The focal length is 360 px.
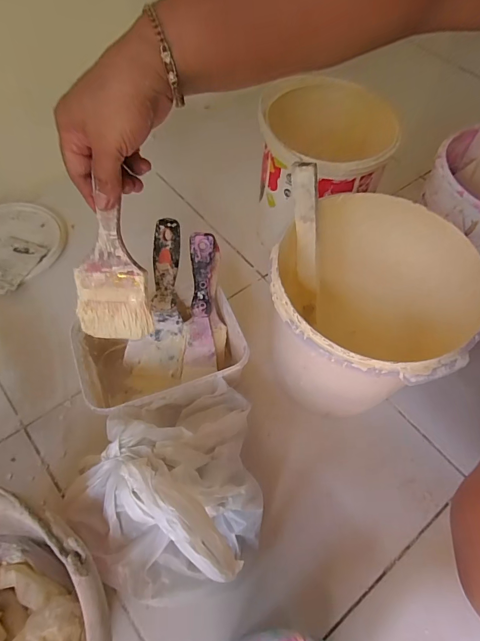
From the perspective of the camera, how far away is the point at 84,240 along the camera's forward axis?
631 mm

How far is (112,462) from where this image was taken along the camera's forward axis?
0.305 metres

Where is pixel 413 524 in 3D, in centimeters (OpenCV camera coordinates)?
(20.5, 24.2, 40.3)

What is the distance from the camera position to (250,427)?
0.444 metres

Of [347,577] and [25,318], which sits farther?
[25,318]

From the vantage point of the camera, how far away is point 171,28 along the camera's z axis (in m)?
0.260

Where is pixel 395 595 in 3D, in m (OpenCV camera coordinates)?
(0.172, 0.304, 0.368)

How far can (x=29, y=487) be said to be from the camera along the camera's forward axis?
41.8 centimetres

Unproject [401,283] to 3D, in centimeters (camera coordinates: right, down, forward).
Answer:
(19.6, -4.1, 44.7)

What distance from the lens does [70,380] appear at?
0.487m

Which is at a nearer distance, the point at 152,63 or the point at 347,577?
the point at 152,63

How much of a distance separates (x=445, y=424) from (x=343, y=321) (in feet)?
0.628

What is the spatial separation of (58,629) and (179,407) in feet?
0.736

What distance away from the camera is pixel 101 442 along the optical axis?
1.428ft

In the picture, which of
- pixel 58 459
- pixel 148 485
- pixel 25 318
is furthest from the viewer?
pixel 25 318

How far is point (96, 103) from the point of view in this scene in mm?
273

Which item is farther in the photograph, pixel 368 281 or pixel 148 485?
pixel 368 281

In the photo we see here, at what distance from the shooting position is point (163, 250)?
1.417 ft

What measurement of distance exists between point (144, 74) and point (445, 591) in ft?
1.834

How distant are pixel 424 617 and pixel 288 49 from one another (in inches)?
21.53

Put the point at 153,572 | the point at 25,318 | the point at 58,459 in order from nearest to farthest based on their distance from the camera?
the point at 153,572 → the point at 58,459 → the point at 25,318

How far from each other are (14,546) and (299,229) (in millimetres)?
418

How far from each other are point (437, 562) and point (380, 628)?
9.6 centimetres
